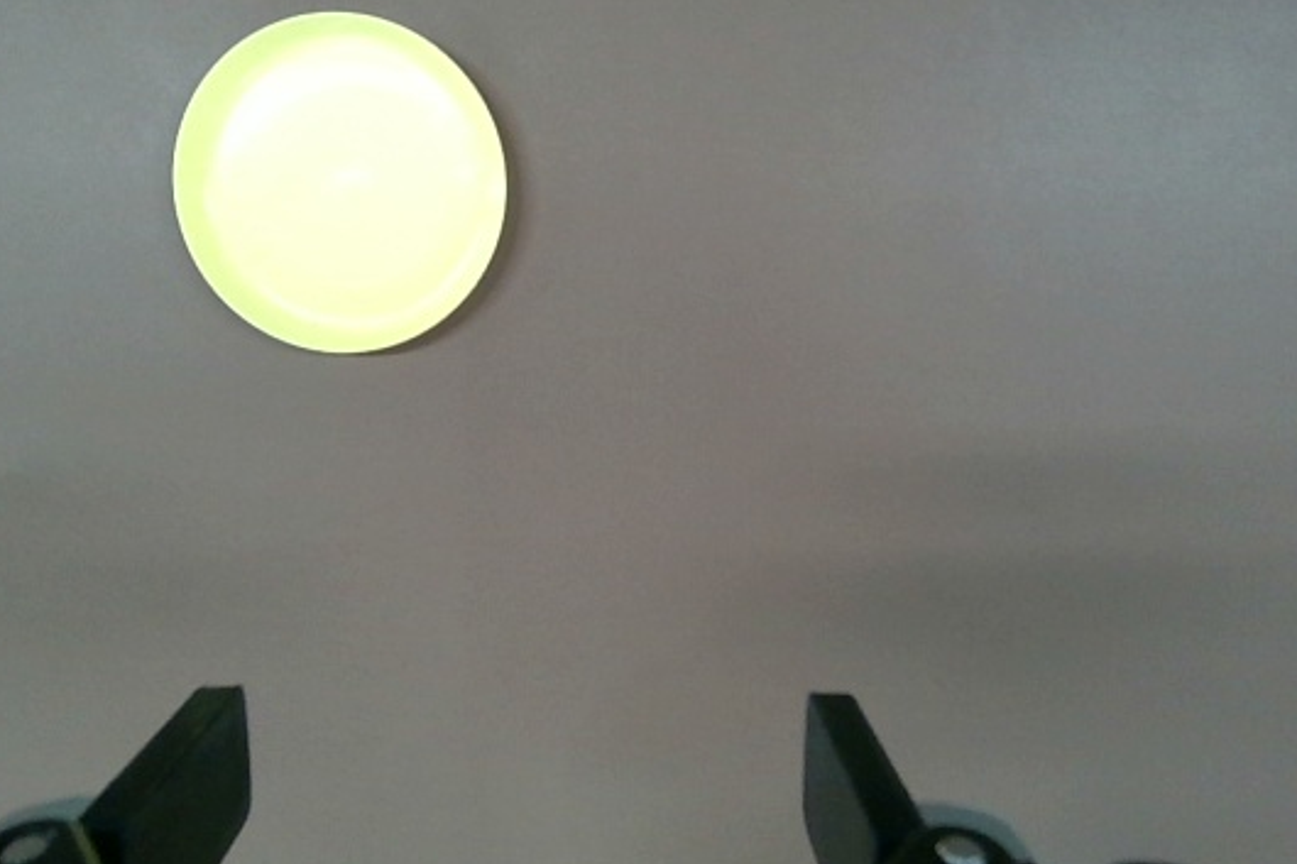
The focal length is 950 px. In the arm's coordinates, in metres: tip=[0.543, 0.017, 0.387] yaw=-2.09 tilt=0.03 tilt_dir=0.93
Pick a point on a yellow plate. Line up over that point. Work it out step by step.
Yellow plate: at (341, 177)
Spot straight below the gripper: (597, 398)
Offset right in the image ≈ -0.142 m
Offset up in the image ≈ 0.128 m
Image right, in the arm's axes = (cos(yaw), sin(yaw)) = (cos(-2.09), sin(-2.09)) = (-0.496, -0.868)
Image up, in the arm's axes = (-sin(yaw), cos(yaw)) = (0.868, -0.496)
Move = offset right · image right + offset up · image up = -0.142 · (-0.496, -0.868) + 0.128 · (0.868, -0.496) = (0.182, 0.060) m
New position = tip + move = (0.543, 0.017) + (0.182, 0.060) = (0.725, 0.077) m
Distance to move = √(0.182² + 0.060²) = 0.192 m
Already lined up (within 0.02 m)? 0.192 ≥ 0.02, so no
